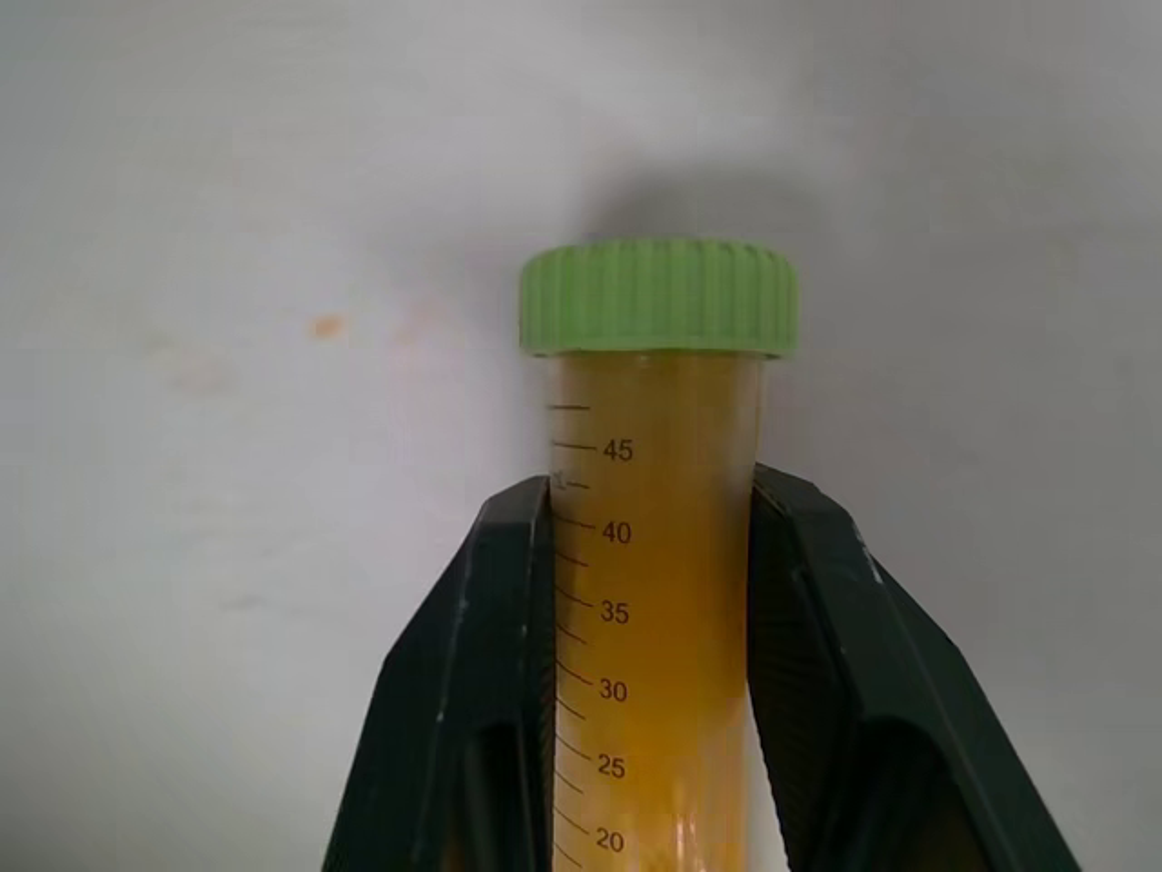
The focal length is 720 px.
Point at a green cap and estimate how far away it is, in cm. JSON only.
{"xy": [620, 295], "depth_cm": 7.7}
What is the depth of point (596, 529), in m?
0.084
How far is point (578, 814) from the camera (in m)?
0.089
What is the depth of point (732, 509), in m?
0.084
